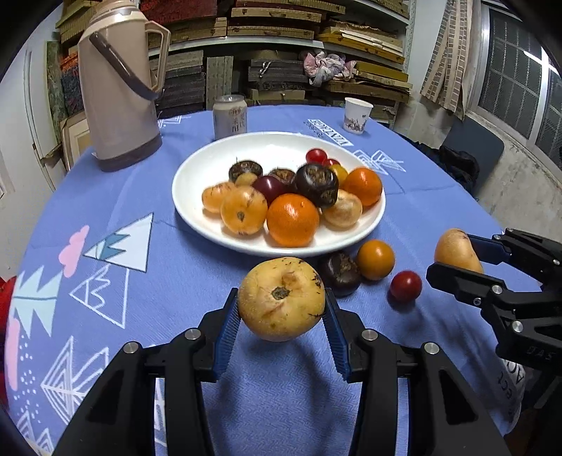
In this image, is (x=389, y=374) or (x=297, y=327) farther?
(x=297, y=327)

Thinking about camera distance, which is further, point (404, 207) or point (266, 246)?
point (404, 207)

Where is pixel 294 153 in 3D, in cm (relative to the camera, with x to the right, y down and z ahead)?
(2.0, -14.0, 33.3)

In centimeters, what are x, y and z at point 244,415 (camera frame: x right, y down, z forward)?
(-2.6, 12.2, 11.1)

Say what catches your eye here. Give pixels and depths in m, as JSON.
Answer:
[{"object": "blue cloth", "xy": [281, 392], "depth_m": 0.126}, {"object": "pale yellow fruit", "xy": [281, 297], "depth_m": 0.097}]

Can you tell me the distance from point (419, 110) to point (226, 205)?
1.82m

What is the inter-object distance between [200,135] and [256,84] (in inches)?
39.43

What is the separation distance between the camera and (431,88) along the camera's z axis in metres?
0.97

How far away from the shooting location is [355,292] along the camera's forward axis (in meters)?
0.19

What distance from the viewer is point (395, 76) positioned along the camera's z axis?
1098 millimetres

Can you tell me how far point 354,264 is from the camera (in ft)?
0.61

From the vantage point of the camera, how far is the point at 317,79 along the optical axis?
3.401 feet

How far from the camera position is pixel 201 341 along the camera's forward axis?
73mm

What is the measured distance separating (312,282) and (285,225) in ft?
0.28

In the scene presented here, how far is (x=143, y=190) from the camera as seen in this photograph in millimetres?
270

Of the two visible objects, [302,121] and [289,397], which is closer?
[289,397]

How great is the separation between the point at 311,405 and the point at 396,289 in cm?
12.0

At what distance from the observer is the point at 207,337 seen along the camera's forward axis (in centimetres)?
7.7
